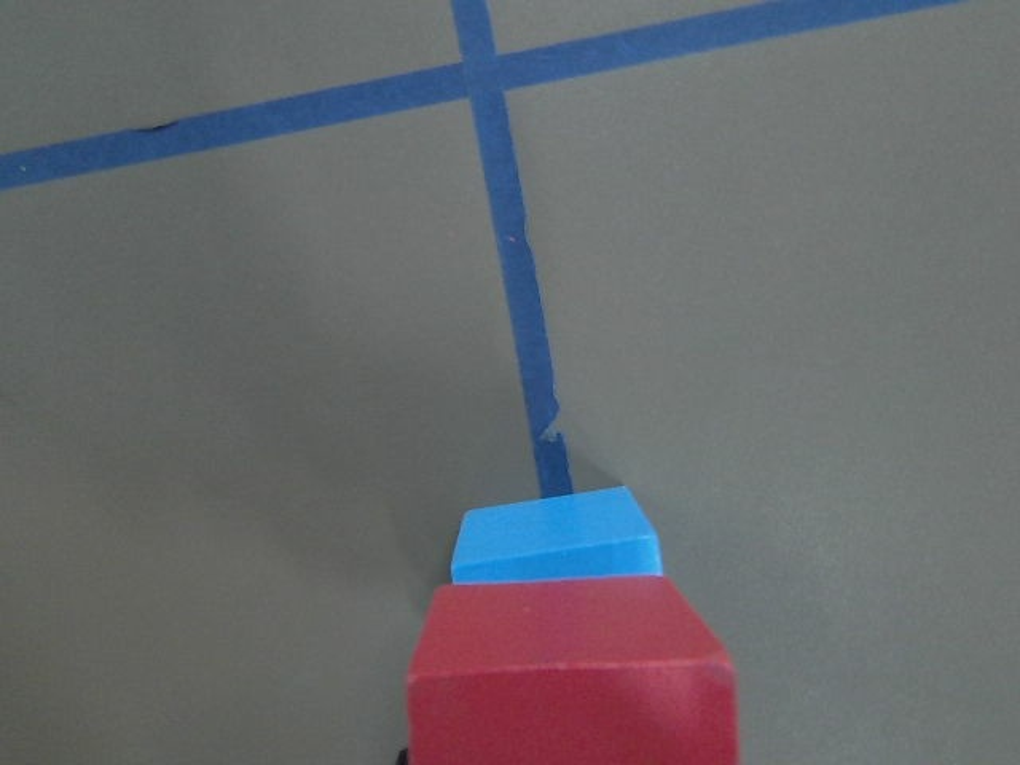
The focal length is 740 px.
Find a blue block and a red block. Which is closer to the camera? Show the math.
Blue block: pixel (585, 534), depth ≈ 18.2 cm
Red block: pixel (579, 670), depth ≈ 11.4 cm
Compare the depths: 11.4 < 18.2
Answer: red block
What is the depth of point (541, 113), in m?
0.213
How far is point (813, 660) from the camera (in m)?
0.229
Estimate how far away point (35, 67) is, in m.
0.211
